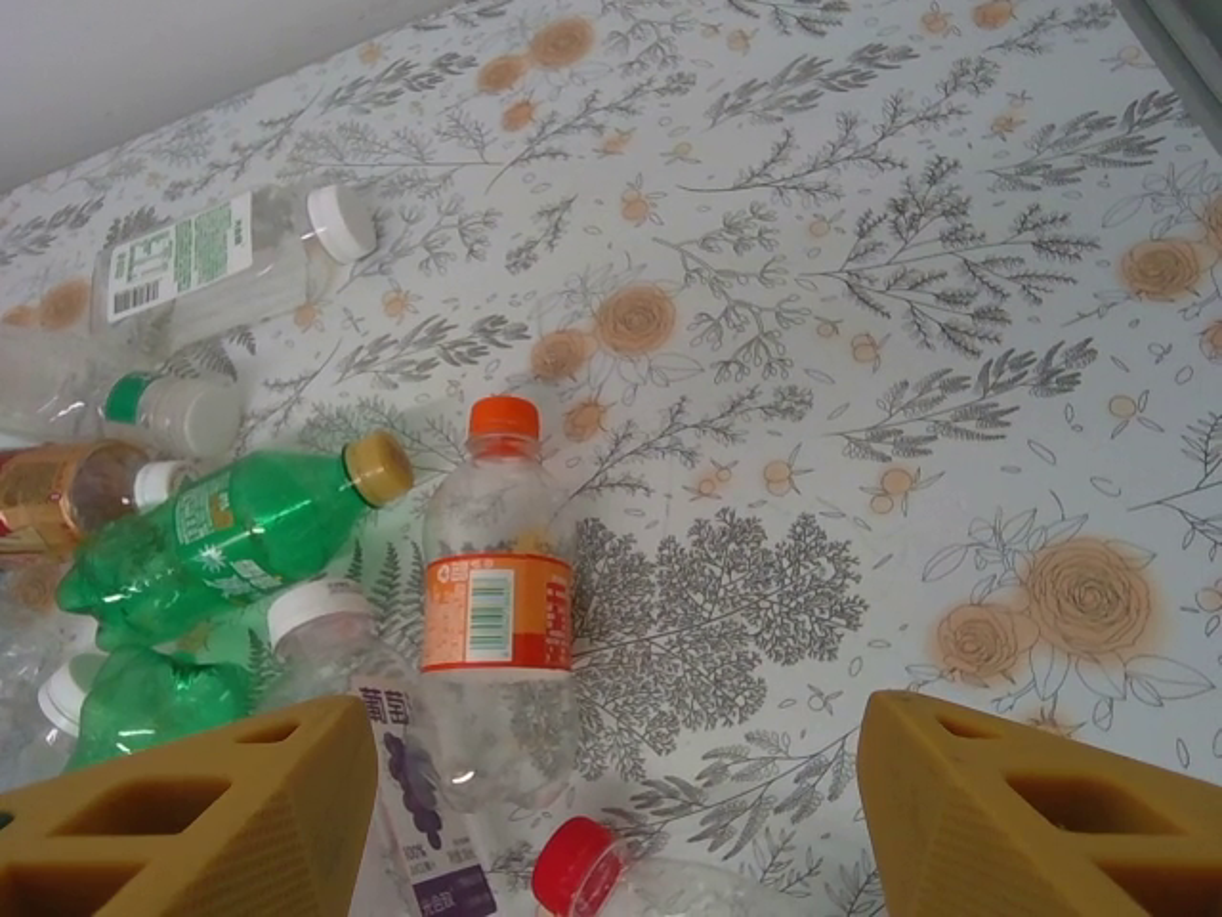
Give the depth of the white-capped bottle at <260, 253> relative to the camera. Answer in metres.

Estimated at 0.389m.

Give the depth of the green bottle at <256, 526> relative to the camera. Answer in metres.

Estimated at 0.313m.

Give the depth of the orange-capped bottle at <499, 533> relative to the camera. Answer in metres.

Estimated at 0.288m.

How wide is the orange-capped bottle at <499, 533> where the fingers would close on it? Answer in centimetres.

Something like 5.3cm.

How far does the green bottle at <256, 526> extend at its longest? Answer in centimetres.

I'd say 15.7cm.

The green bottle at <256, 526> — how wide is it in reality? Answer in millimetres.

Something like 57mm.

